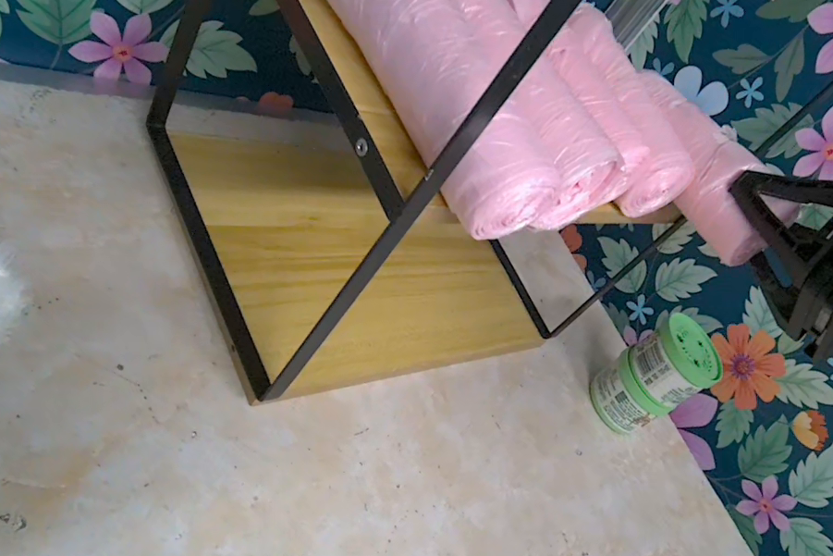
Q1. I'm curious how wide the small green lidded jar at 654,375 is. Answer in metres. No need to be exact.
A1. 0.06 m.

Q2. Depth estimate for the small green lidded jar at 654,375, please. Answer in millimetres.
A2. 546 mm.

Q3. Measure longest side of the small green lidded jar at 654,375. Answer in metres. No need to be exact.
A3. 0.12 m.

